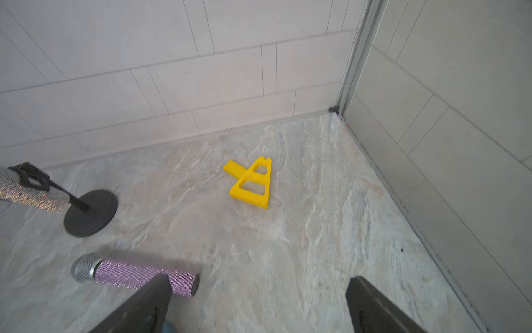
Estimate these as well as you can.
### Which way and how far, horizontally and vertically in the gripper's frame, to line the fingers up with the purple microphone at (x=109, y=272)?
300 mm to the left and 237 mm down

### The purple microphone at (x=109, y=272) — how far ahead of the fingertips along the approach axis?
about 187 mm

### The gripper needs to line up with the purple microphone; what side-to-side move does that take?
300 mm to the left

